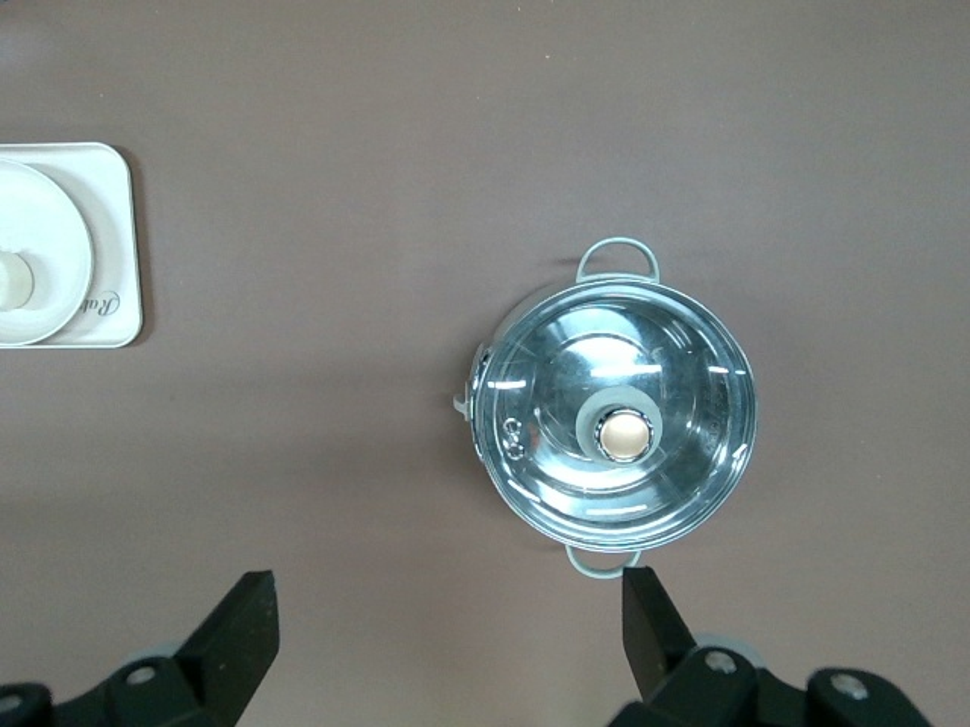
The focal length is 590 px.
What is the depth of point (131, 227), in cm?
63.4
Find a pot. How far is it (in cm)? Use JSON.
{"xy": [608, 405], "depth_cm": 46.8}
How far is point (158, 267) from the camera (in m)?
0.642
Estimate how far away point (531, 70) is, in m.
0.597
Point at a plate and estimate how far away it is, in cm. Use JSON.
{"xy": [41, 226], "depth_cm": 63.7}
